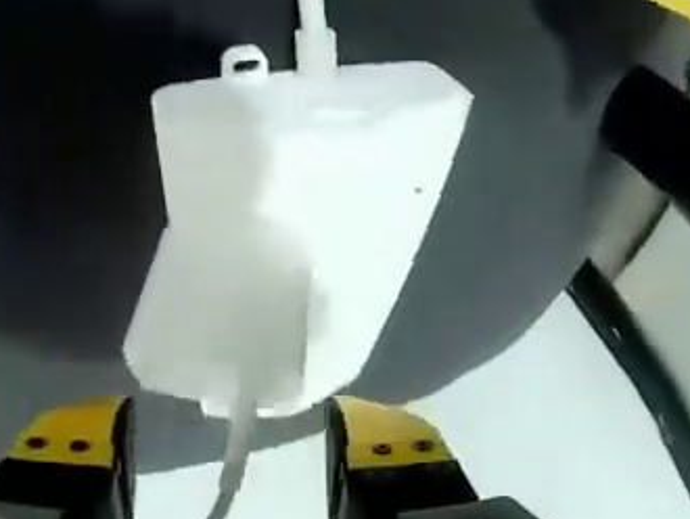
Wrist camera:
Prompt: What distance separates the point at <546, 17> from the camera?
Response: Roughly 6.5 in.

Prompt: For this photo, is the point at <74, 331> or the point at <484, 296> closer to the camera?
Response: The point at <74, 331> is closest.

Prompt: Compute the depth of the point at <471, 116> in camera coordinates.
Response: It's roughly 7.4 in from the lens.

Prompt: Depth check: which is nearer the camera, the point at <251, 402> or the point at <492, 402>?
Response: Should be the point at <251, 402>.

